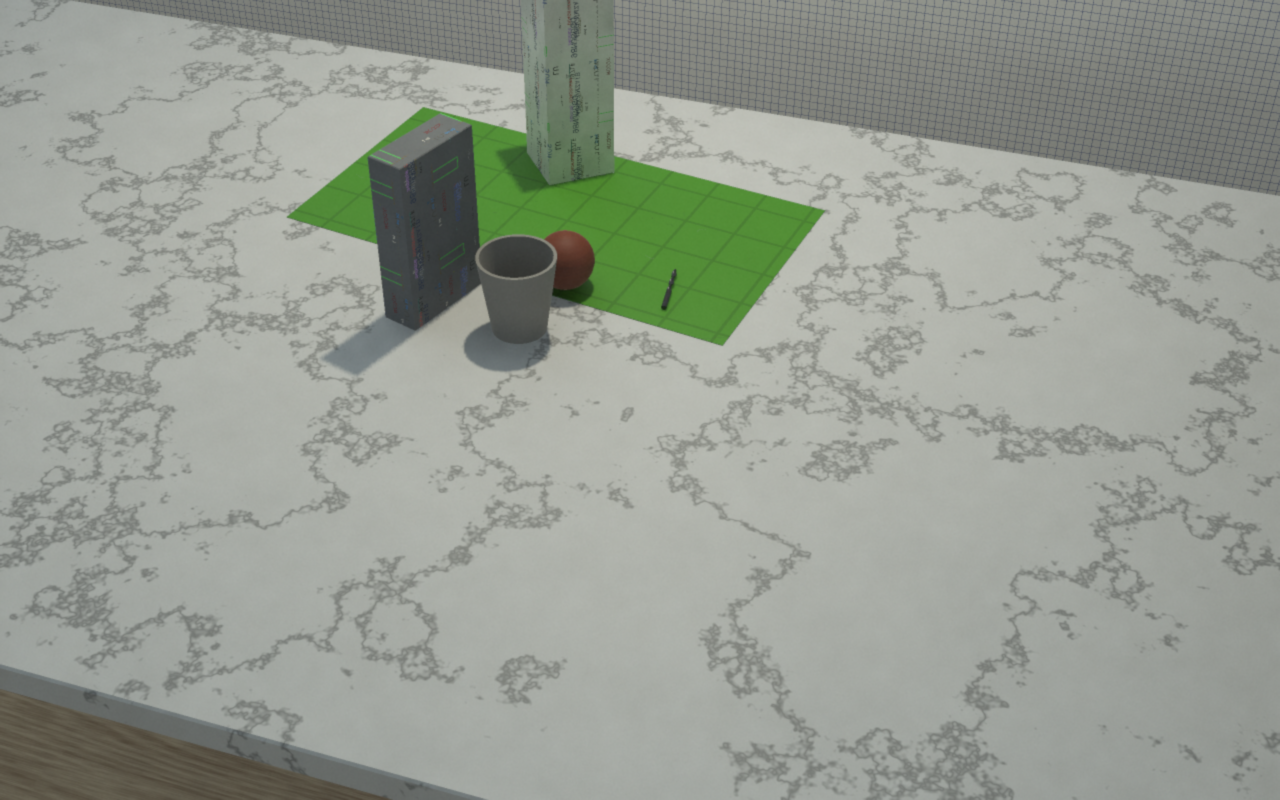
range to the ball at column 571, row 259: 1.5 meters
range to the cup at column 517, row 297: 1.4 meters
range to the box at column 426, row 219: 1.5 meters
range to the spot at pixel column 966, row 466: 1.4 meters
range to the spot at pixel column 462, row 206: 1.5 meters
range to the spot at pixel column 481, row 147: 1.8 meters
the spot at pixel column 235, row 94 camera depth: 1.9 meters
